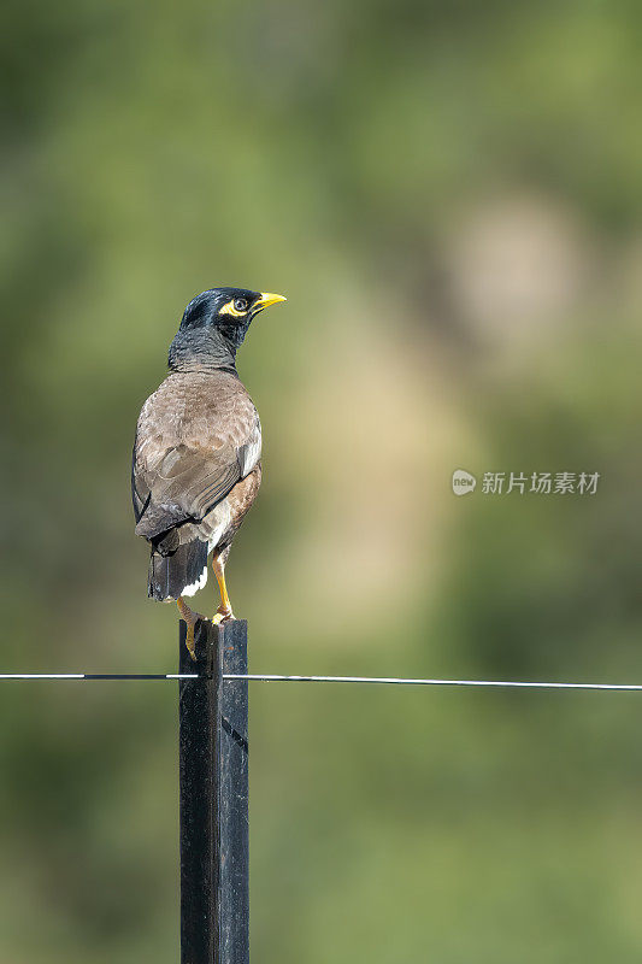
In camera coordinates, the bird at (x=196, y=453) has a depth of 1102 millimetres.
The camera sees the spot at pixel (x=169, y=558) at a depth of 1011 millimetres.
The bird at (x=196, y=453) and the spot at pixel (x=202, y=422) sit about 33 millimetres from each other.
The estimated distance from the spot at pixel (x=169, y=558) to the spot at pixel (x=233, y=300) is 299 millimetres.
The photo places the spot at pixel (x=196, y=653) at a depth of 931 millimetres.
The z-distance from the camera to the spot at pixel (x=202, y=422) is 1129 millimetres.
